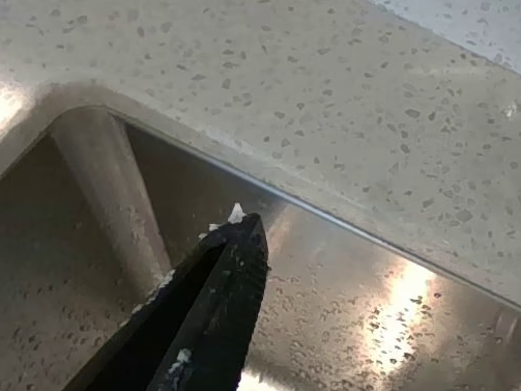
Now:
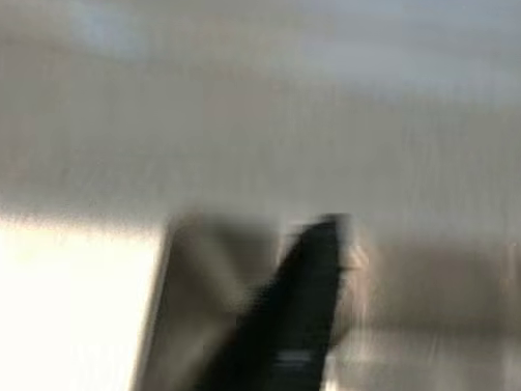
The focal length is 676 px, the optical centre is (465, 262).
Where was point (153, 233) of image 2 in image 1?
[13, 97]
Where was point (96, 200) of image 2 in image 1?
out of view
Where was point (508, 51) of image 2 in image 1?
out of view
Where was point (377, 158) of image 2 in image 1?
[389, 121]
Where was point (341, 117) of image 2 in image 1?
[363, 54]
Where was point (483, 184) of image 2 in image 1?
out of view
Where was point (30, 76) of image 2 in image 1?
out of view
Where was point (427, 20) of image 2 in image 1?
out of view
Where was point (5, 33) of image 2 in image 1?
out of view
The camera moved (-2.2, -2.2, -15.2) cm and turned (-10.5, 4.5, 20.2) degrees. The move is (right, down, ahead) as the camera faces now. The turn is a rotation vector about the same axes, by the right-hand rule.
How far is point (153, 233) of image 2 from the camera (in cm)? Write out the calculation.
Match in image 1: (13, 97)
Lens distortion: small
Corrected for the turn = (13, 97) rotated by (10.5, -4.5, -20.2) degrees = (-145, 146)
Shift in x = -145 - 153 = -298 px
Pixels from centre = -145 - 465 = -610 px
Depth = (focal length * move right - pixels from centre * move ahead) / shift = (676 * (-2.2) - (-610) * (-15.2)) / (-298) = (-1487.2 - 9272) / (-298) = -10759.2 / (-298) = 36.1 cm
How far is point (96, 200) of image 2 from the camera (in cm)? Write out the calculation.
Match in image 1: out of view, so can't triangulate
Depth by eye: about 36.2 cm
